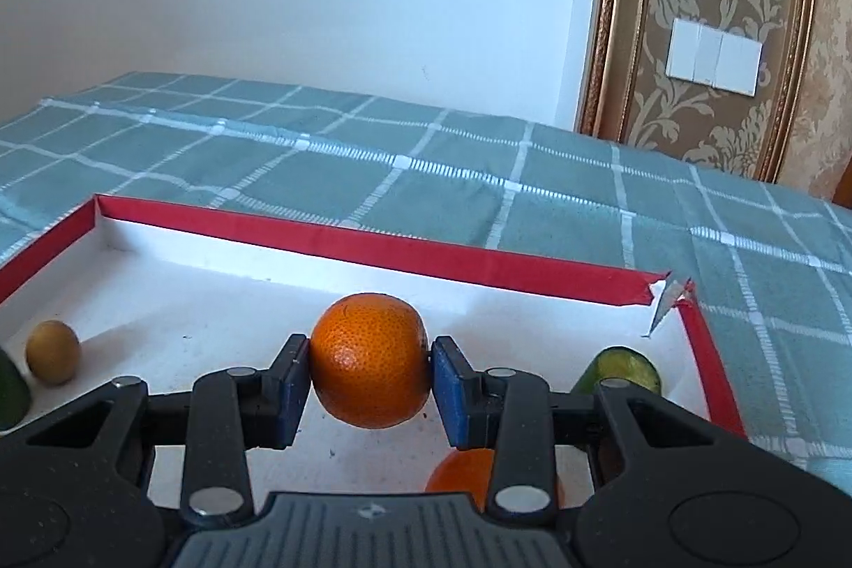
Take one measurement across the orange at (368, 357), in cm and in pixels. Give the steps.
Real size ≈ 3.5 cm
Endpoints: (362, 294), (376, 429)
Size in pixels = √((376 - 362)² + (429 - 294)²) = 136 px
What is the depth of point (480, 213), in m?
0.352
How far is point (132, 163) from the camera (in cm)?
39.8
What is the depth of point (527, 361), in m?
0.220
